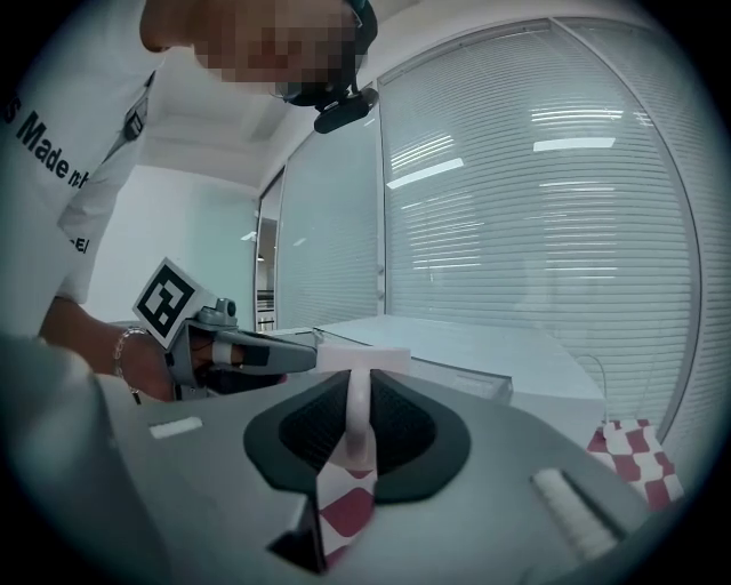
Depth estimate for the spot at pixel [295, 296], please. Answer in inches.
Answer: About 45.1 inches
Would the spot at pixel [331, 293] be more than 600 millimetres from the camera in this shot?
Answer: Yes
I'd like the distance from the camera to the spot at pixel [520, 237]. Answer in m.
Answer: About 0.373 metres
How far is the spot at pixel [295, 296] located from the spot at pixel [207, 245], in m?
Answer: About 1.913 metres
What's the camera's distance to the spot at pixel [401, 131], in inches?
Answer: About 23.5 inches
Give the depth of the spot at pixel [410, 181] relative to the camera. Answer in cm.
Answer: About 58.4 centimetres
